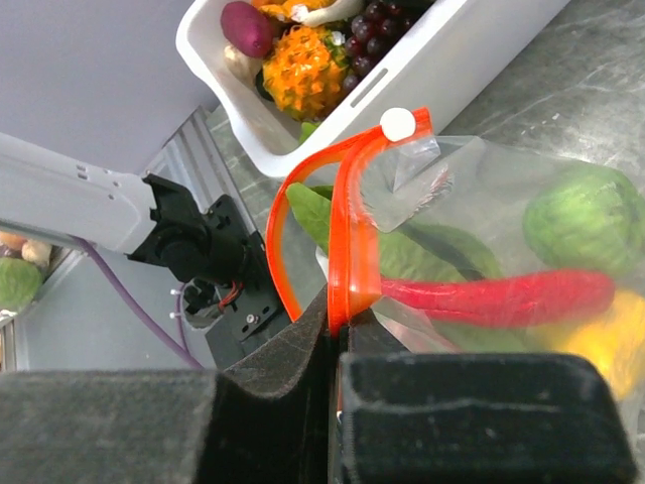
Find the distance between point column 524, row 70 and the camera. [cm]
41.2 cm
When you look at this photo, can you tell me which of the two, point column 261, row 165 or point column 28, row 284, is positioned farther away from the camera that took it?
point column 28, row 284
How much distance separates the camera from point column 440, row 62 in cm?
34.2 cm
